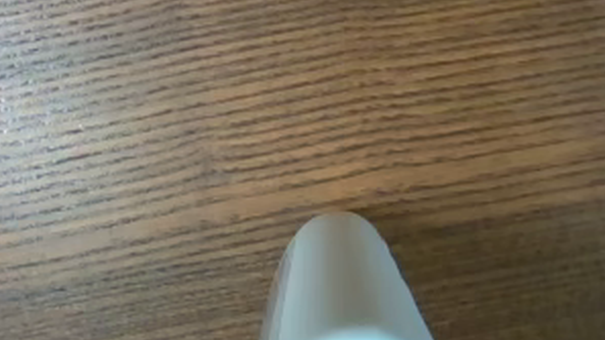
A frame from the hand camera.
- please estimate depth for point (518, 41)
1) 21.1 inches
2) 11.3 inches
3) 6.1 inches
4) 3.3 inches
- 3
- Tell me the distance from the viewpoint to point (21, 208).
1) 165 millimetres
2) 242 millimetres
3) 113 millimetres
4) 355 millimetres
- 1
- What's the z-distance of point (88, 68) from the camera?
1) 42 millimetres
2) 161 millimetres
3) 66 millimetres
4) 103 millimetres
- 2
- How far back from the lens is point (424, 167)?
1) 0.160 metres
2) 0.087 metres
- 1
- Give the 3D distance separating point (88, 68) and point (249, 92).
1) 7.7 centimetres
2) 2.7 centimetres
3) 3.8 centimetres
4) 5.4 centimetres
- 3
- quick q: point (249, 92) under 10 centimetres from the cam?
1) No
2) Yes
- 1
